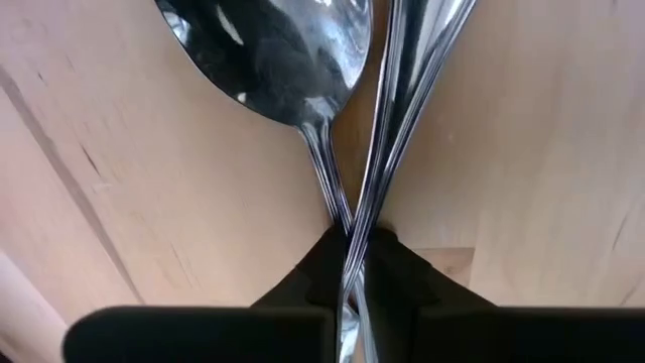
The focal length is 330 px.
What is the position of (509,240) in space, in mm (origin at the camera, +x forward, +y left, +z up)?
(92, -52, -16)

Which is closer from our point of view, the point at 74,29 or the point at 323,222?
the point at 74,29

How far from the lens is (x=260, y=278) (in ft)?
0.345

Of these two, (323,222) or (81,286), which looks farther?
(81,286)

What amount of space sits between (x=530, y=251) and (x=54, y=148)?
0.132 meters

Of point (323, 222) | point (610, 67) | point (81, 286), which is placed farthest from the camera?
point (81, 286)

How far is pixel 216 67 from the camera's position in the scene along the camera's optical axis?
0.069 m

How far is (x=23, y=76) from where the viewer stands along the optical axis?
7.2cm

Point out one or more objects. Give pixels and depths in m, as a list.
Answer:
- spoon [277,55]: 0.067 m

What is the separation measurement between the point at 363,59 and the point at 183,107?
0.042m

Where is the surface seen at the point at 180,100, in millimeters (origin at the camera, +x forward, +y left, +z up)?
(74, 33, 19)

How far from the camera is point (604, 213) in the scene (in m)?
0.085

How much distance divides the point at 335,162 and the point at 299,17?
0.033 metres

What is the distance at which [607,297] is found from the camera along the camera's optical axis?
10.3 cm

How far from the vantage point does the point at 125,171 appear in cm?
8.5

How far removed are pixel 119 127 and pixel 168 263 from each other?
4.7 centimetres

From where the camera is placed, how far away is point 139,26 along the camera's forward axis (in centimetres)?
6.6

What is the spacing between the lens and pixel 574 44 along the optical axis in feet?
0.209
